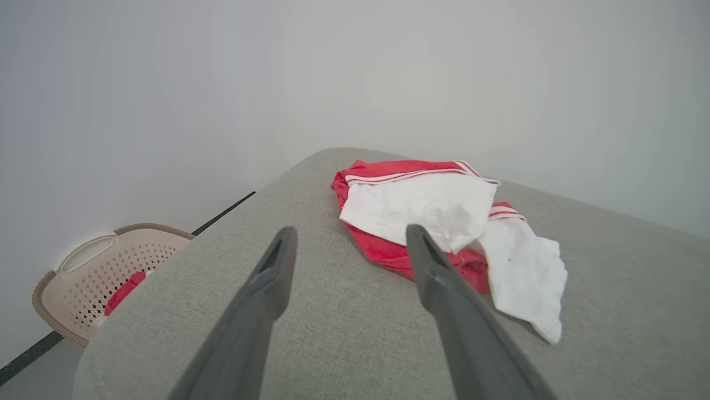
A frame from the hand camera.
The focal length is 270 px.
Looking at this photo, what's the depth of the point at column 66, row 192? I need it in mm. In camera coordinates, the point at column 66, row 192 has a depth of 512 millimetres.
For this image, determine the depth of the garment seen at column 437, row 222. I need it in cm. Measured from the camera, the garment seen at column 437, row 222 is 25.4 centimetres away.
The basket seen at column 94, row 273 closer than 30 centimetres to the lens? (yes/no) No.
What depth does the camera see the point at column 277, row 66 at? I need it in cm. The distance from the camera to the point at column 277, row 66 is 71.5 centimetres.
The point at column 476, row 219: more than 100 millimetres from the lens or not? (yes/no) Yes.
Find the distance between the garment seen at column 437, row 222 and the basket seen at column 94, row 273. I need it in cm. The garment seen at column 437, row 222 and the basket seen at column 94, row 273 are 73.4 centimetres apart.
